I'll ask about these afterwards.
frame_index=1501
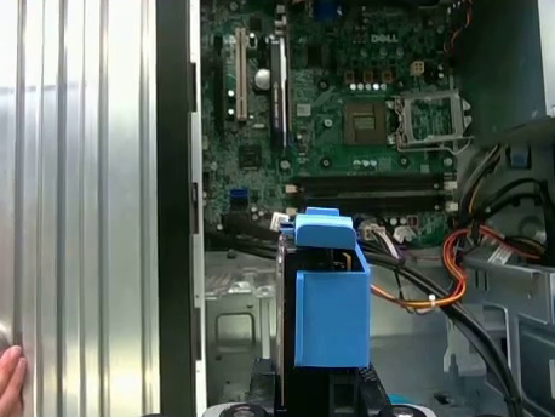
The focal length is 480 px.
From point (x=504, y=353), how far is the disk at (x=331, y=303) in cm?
30.8 cm.
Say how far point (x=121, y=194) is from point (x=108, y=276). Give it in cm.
7.9 cm.
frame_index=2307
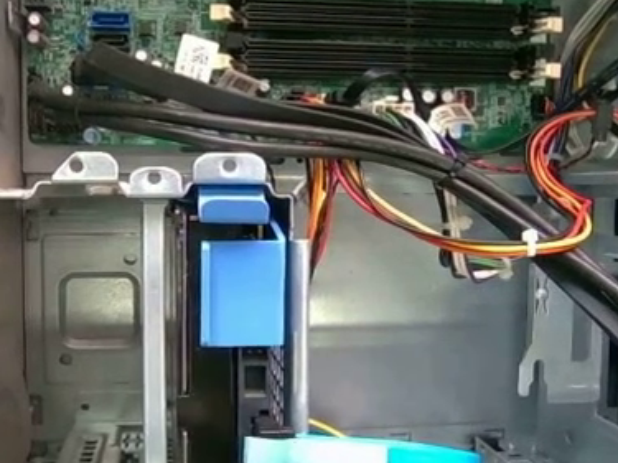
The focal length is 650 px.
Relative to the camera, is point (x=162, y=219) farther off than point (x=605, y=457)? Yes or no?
No.
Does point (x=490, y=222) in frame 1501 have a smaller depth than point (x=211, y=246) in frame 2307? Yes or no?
No.
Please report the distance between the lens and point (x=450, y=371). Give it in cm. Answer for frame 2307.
34.7 cm.
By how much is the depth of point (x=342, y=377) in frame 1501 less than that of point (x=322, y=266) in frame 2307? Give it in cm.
19.5 cm.
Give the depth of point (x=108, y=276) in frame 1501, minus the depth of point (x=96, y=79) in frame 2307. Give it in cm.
21.4 cm.
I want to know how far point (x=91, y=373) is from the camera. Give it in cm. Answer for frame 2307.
30.2 cm.
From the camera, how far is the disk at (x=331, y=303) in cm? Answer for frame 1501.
12.6 cm.
